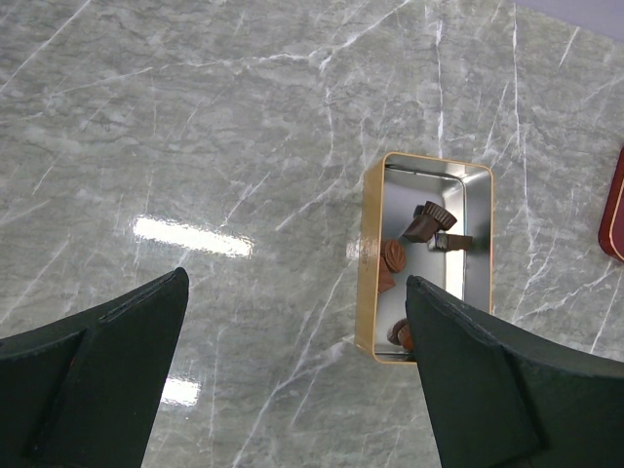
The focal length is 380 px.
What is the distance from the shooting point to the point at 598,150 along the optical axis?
1.507ft

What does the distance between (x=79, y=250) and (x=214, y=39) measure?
0.791ft

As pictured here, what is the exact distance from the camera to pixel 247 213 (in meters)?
0.369

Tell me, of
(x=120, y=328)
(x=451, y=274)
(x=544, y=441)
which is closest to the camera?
(x=544, y=441)

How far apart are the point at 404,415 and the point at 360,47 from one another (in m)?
0.387

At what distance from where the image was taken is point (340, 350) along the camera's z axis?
14.63 inches

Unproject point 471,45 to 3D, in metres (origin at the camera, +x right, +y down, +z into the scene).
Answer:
(0.187, -0.223, 0.440)

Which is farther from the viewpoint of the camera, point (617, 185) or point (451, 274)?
point (617, 185)

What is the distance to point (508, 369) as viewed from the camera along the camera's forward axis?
0.238 feet

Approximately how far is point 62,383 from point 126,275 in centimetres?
29.0

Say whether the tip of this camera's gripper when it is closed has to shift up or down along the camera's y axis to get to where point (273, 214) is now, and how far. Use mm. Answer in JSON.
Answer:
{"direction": "up", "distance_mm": 39}

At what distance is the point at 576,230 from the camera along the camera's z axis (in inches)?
17.34

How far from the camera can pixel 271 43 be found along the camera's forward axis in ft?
1.287

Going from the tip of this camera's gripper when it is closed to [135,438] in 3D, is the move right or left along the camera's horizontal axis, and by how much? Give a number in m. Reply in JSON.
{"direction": "left", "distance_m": 0.044}

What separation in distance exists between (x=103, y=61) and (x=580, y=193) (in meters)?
0.536

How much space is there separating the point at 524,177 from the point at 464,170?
101mm

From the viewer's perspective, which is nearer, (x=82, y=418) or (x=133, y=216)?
(x=82, y=418)

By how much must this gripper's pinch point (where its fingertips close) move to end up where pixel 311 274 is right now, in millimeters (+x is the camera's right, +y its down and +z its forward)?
(7, 19, 225)

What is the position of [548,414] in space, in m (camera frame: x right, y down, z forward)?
(0.038, 0.029, 0.061)

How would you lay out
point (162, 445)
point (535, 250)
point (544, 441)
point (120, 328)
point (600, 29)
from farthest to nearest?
point (600, 29), point (535, 250), point (162, 445), point (120, 328), point (544, 441)

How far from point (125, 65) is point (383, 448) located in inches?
17.56

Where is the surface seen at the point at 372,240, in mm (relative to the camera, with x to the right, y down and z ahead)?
(58, 4, 354)

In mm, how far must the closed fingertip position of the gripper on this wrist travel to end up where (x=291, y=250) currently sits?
224

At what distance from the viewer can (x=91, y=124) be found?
34.9 cm

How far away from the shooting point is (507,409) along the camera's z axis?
0.073 m

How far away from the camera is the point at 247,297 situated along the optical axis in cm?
36.0

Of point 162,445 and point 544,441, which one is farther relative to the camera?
point 162,445
